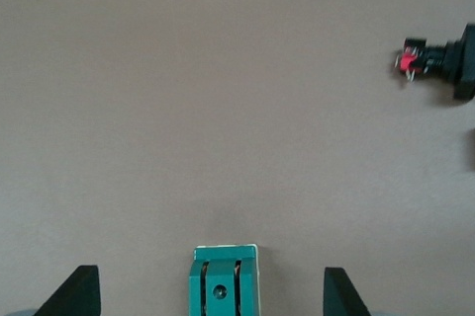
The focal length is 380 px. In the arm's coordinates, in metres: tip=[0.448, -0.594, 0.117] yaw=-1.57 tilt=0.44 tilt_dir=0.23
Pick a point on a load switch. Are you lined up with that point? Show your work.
Load switch: pixel (225, 302)
Going straight down, the gripper lands at: (233, 285)
Offset right in the picture ≈ -0.006 m
Offset up in the picture ≈ -0.009 m
Picture right, in the arm's axes = (cos(yaw), sin(yaw)) = (cos(-1.57), sin(-1.57)) = (0.001, -1.000)
Picture up, in the arm's axes = (-sin(yaw), cos(yaw)) = (1.000, 0.001)
Move = offset right * picture right + offset up * picture up = -0.006 * (0.001, -1.000) + (-0.009) * (1.000, 0.001) = (-0.009, 0.006) m
Goal = tip + move = (0.448, -0.594) + (-0.009, 0.006) = (0.439, -0.588) m
Length of the move = sqrt((-0.009)^2 + 0.006^2) = 0.011 m
Lined up (within 0.02 m)? 0.011 < 0.02, so yes
